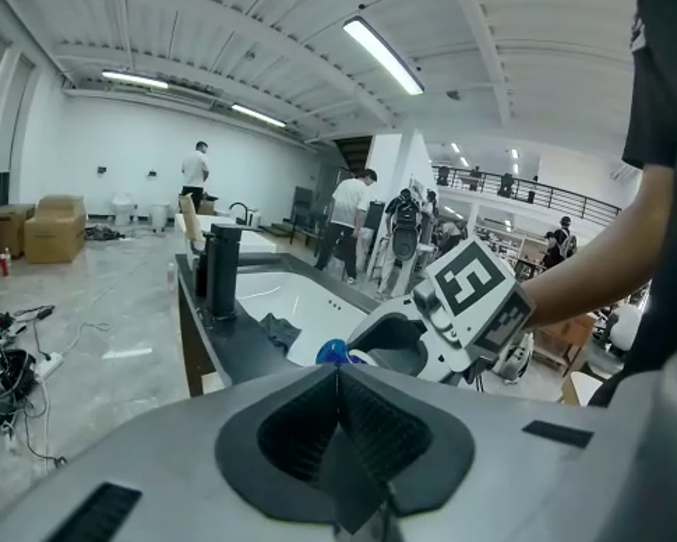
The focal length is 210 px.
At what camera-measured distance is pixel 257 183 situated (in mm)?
4768

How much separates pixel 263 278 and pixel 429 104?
131.00 inches

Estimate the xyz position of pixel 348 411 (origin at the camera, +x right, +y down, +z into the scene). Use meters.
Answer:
(0.005, 0.071, 0.096)

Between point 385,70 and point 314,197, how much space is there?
359.0 cm

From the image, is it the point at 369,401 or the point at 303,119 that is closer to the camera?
the point at 369,401

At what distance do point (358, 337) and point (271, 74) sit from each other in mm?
3995

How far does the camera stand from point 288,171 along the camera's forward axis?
5.077 metres

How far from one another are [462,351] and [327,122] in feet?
16.645

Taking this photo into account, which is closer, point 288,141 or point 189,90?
point 189,90

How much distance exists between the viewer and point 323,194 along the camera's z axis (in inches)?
200.36

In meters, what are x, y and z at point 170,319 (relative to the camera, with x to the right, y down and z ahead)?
(-1.290, 0.386, 1.360)

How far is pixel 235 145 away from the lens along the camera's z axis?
4121mm

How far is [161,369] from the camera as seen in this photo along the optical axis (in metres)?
0.934

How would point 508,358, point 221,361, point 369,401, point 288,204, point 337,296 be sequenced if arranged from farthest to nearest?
point 288,204, point 508,358, point 337,296, point 221,361, point 369,401

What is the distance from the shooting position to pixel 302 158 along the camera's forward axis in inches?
202.76

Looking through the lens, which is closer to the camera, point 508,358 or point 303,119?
point 508,358

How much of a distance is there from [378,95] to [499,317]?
370.6 cm

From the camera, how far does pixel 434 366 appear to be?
0.590 ft

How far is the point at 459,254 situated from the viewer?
17.9 cm

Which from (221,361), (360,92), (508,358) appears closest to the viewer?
(221,361)

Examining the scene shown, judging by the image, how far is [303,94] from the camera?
9.848 feet

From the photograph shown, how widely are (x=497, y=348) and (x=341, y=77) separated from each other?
3414 mm

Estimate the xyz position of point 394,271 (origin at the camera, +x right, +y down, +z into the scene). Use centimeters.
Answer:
(78.0, 1.2, 290.2)
